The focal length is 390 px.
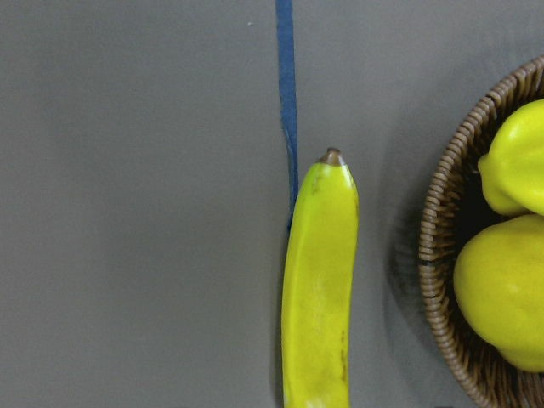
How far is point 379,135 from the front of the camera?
244 mm

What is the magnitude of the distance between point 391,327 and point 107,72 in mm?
232

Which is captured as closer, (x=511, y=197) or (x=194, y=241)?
(x=511, y=197)

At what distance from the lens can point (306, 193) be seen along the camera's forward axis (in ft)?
0.67

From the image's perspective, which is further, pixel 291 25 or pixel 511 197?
pixel 291 25

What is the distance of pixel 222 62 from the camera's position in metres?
0.24

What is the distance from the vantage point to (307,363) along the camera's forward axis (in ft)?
0.70

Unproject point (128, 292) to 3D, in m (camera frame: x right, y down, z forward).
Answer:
(-0.086, 0.054, 0.235)

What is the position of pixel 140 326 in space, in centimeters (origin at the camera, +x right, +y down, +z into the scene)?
(-7.9, 7.5, 23.6)

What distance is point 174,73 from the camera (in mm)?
234

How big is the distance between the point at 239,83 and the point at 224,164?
50mm

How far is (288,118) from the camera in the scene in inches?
9.44

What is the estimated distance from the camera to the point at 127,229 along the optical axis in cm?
23.4

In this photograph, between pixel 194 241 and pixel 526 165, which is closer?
pixel 526 165

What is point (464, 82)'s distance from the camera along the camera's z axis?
24.8cm

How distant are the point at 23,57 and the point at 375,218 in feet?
0.75

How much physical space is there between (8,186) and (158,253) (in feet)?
0.31

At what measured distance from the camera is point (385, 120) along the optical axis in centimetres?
24.4

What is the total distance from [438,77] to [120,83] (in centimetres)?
19.5

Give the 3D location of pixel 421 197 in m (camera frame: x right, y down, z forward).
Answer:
(0.093, -0.003, 0.246)

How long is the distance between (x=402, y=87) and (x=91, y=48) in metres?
0.19
